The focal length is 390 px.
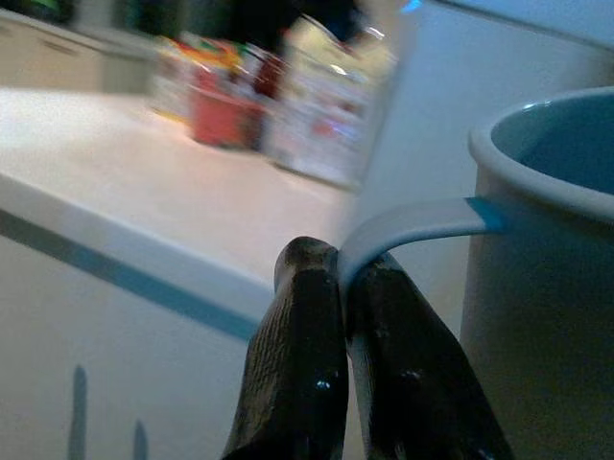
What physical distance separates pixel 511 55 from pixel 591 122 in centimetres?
11.6

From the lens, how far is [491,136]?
9.4cm

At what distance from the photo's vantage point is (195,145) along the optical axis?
0.620m

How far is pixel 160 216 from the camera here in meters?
0.348

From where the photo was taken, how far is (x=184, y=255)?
0.310 metres

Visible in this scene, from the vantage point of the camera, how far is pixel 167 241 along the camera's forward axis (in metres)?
0.312

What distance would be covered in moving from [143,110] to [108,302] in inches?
19.69

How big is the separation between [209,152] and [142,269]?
314mm

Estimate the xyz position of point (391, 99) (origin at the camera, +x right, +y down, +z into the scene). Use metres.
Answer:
(0.051, -0.077, 0.234)

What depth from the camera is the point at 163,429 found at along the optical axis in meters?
0.400

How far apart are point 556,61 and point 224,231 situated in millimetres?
274

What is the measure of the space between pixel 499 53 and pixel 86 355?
0.441 m

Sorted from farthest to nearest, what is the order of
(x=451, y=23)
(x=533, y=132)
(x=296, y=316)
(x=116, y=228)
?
(x=116, y=228)
(x=451, y=23)
(x=533, y=132)
(x=296, y=316)

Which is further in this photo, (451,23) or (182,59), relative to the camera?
(182,59)

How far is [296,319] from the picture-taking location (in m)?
0.064

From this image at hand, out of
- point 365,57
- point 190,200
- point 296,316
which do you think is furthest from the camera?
point 365,57

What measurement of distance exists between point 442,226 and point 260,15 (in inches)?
34.33

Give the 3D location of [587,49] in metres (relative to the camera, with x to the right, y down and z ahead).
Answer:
(0.142, -0.090, 0.197)

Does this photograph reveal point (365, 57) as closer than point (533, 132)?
No

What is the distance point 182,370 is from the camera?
0.364 metres

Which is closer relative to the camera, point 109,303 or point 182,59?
point 109,303

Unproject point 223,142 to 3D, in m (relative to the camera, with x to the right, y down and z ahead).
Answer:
(-0.137, -0.136, 0.630)

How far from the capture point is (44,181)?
343mm
